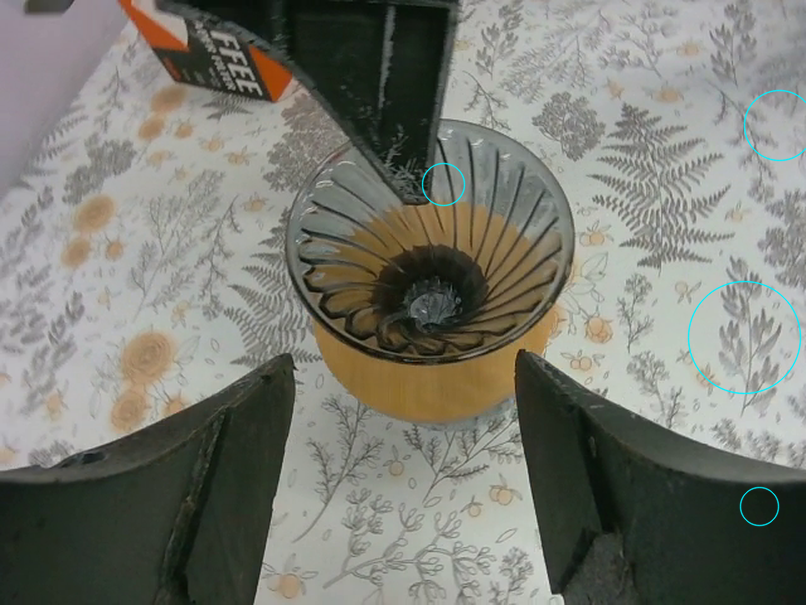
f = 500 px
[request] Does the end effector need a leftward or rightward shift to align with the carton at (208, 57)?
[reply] Pretty sure it's left.
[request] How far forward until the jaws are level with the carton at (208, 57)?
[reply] Approximately 39.4 cm.
